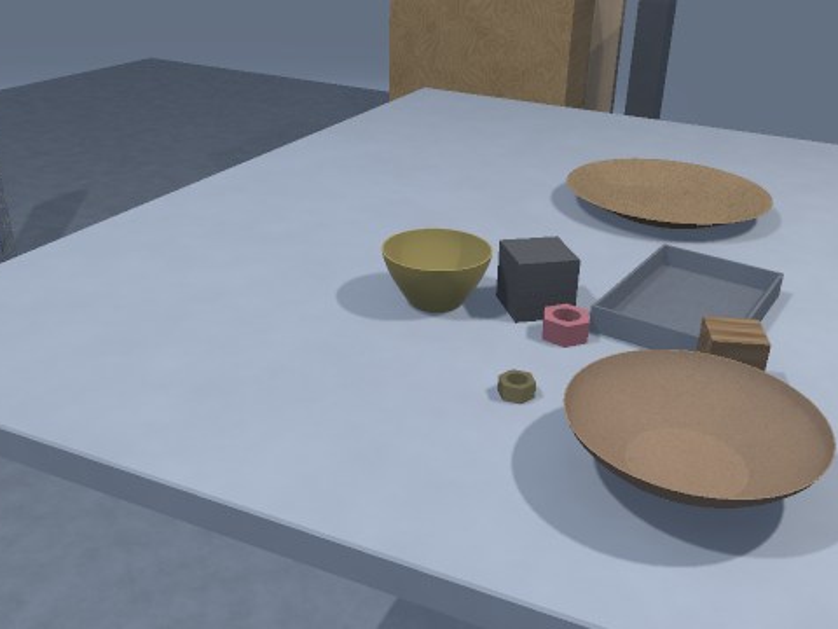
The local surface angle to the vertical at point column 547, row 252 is 90°.
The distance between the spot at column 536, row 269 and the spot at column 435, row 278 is 9 cm.
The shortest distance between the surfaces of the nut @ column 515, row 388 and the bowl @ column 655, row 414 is 5 cm.
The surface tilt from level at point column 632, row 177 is 24°.
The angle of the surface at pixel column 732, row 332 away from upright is 89°.
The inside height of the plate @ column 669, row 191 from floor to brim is 2 cm.
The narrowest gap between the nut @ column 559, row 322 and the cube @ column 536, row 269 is 1 cm.
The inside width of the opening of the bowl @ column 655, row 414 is 17 cm.
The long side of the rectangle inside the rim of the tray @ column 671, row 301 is 17 cm.
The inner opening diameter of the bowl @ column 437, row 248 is 10 cm.
